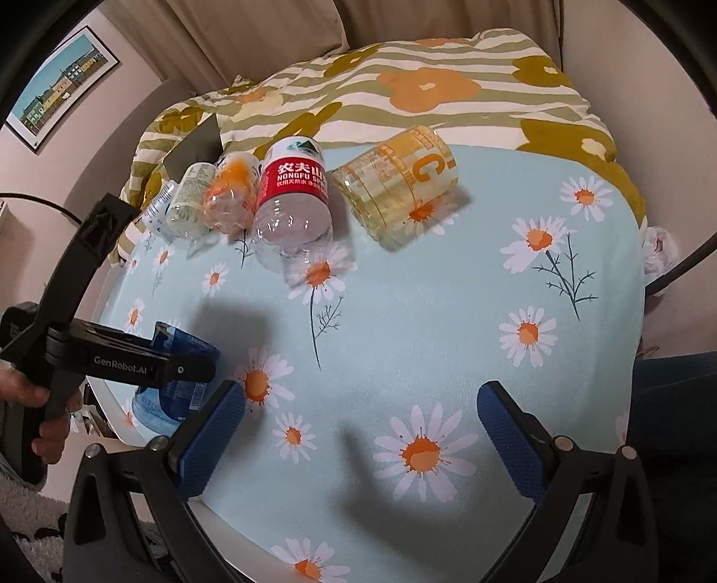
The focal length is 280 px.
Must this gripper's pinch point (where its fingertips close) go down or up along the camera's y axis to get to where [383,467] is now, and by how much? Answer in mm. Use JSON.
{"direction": "down", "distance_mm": 66}

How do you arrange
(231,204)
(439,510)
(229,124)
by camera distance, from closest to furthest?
(439,510)
(231,204)
(229,124)

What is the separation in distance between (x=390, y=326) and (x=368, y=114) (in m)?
0.606

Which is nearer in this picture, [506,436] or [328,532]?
[506,436]

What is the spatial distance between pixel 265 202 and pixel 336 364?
0.425ft

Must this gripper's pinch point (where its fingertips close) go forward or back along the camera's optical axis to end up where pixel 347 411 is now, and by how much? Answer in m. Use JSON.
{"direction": "forward", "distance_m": 0.045}

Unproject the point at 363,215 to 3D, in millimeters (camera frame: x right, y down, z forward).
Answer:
(3, -67, 197)

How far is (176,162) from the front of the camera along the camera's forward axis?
647mm

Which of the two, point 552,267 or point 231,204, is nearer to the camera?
point 552,267

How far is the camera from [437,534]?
0.123 meters

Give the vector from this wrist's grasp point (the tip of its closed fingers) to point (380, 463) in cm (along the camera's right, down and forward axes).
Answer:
(1.2, 6.4, 2.5)

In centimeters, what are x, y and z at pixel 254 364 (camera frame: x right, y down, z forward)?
(-8.5, 4.8, 21.1)

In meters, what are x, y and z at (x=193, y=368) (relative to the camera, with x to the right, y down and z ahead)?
(-0.121, 0.046, 0.172)

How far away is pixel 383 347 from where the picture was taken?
18.2 centimetres

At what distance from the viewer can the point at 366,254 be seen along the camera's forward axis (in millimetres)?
213

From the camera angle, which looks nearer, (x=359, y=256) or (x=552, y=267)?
(x=552, y=267)

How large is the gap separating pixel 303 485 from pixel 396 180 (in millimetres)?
220

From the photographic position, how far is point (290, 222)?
0.195 m

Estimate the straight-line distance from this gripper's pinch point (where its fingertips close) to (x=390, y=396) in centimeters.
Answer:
4.9

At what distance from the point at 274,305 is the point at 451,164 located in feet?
0.584

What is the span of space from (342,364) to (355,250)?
0.091 metres

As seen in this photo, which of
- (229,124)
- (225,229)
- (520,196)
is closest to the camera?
(520,196)

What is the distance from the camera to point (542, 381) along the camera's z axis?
0.138m

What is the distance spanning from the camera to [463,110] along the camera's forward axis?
491 mm

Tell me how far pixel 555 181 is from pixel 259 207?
25.2 cm

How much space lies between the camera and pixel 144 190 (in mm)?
923

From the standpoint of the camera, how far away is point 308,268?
0.744 feet
